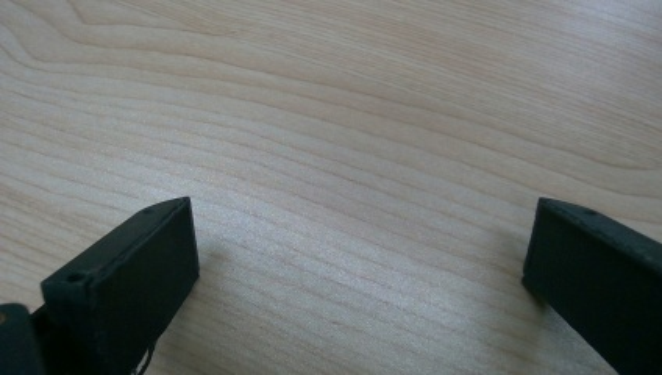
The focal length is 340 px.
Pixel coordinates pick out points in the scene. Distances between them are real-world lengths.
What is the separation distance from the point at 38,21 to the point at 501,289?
0.205 meters

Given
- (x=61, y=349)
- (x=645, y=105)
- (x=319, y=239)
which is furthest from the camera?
(x=645, y=105)

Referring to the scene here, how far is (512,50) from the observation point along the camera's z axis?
0.136 m

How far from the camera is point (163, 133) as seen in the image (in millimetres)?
119

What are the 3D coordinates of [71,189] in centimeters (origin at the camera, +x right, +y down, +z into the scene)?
(-8.4, 0.1, 10.9)

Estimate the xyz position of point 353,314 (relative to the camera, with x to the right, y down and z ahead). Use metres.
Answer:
(0.006, 0.035, 0.092)

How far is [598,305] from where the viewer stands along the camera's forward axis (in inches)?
2.61

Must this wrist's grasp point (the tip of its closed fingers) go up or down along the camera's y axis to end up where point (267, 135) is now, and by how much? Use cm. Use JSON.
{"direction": "up", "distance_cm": 2.5}

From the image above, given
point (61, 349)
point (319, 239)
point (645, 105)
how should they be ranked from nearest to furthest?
point (61, 349) → point (319, 239) → point (645, 105)

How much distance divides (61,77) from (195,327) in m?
0.112

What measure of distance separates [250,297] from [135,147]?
0.219 feet

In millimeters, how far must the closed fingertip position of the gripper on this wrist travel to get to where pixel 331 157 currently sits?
19

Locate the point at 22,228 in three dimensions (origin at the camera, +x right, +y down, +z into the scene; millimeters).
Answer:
(-94, 13, 103)

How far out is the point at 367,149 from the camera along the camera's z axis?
0.379 feet

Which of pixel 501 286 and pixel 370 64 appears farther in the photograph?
pixel 370 64

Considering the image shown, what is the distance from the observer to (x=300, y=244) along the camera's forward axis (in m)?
0.101

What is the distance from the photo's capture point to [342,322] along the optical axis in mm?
92

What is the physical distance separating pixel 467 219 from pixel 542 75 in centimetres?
7.1

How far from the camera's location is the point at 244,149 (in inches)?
4.55

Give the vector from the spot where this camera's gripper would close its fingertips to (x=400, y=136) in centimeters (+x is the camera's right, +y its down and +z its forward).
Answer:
(1.5, -2.4, 0.5)

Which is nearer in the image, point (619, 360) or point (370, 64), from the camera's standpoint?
point (619, 360)

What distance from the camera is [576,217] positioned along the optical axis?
0.070 metres

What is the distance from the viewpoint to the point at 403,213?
105 millimetres

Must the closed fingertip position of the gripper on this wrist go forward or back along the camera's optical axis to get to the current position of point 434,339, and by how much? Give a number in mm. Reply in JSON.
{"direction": "back", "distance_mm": 23}

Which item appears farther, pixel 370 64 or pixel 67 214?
pixel 370 64

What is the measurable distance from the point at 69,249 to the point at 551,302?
0.430 feet

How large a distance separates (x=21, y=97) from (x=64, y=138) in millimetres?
29
